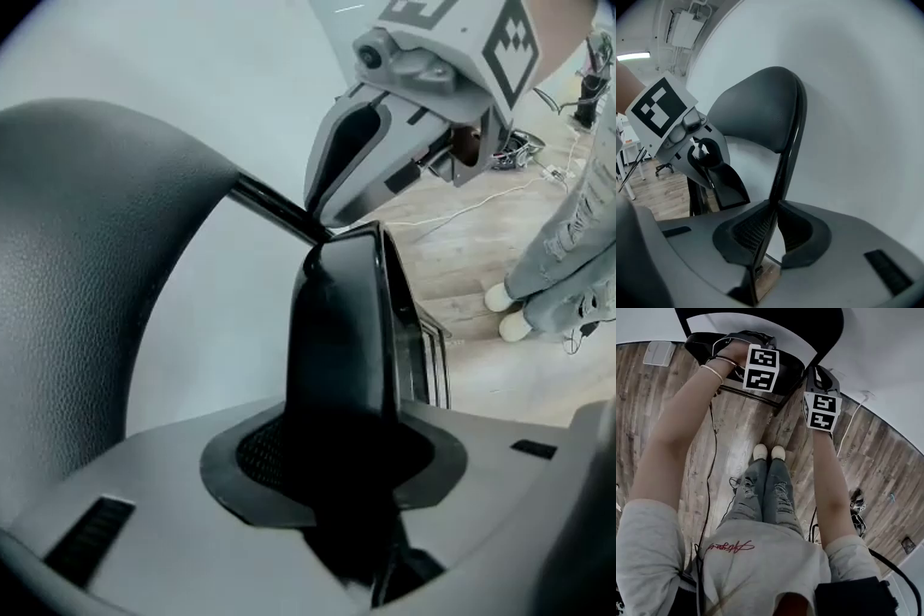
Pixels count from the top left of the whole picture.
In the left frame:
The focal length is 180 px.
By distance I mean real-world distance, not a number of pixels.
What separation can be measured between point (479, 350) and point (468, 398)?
183 millimetres

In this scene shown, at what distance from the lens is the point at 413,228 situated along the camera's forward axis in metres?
0.767

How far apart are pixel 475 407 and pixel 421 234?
785 mm

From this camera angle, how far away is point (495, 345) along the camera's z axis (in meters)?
0.458

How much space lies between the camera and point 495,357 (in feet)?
1.469

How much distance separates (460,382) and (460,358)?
94 millimetres

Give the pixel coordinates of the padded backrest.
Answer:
[54,278]

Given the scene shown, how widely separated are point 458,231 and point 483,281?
10.89 inches

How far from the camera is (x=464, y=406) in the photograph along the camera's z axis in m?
0.460

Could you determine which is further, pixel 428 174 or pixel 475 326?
pixel 428 174

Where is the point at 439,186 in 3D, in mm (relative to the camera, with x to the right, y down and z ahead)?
(748, -722, 771)

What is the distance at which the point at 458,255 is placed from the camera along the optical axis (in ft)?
2.043

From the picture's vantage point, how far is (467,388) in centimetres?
47.4

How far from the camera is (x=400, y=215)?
82.6cm

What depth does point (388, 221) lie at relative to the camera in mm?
846

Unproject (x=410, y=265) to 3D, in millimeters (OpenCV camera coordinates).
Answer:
(455, -193, 718)
